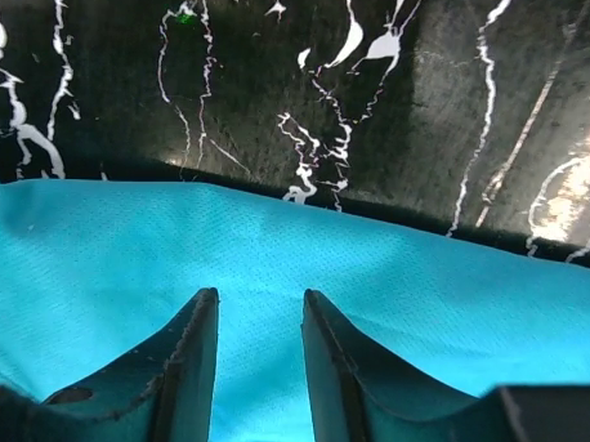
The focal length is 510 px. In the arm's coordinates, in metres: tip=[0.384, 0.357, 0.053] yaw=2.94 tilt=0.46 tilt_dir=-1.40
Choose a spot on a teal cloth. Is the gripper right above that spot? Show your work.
Teal cloth: at (22, 282)
Spot straight below the gripper: (275, 251)
Gap right in the picture ≈ -0.091 m
Gap up in the picture ≈ -0.010 m
Picture right, in the arm's axes = (cos(yaw), sin(yaw)) = (cos(2.94), sin(2.94)) = (-0.980, 0.200)
Picture up, in the arm's axes = (-sin(yaw), cos(yaw)) = (-0.200, -0.980)
Move = gap right * picture right + gap up * picture up = -0.091 * (-0.980, 0.200) + (-0.010) * (-0.200, -0.980) = (0.091, -0.008) m
Goal = tip + move = (0.384, 0.357) + (0.091, -0.008) = (0.475, 0.349) m
Length of the move = sqrt(0.091^2 + (-0.008)^2) = 0.091 m
Lined up (within 0.02 m)? 0.091 >= 0.02, so no
